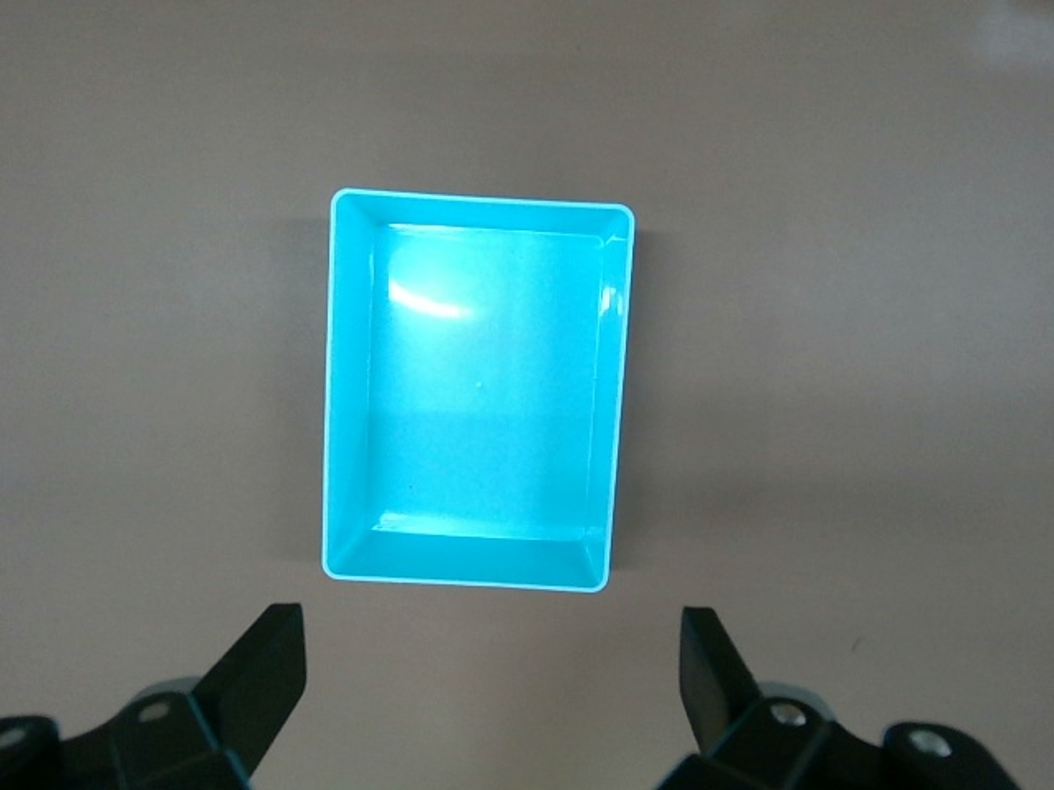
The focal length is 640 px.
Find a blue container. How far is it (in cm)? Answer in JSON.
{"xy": [481, 308], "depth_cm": 61.2}
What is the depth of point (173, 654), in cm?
64.2
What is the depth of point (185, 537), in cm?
62.9
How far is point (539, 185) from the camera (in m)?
0.600
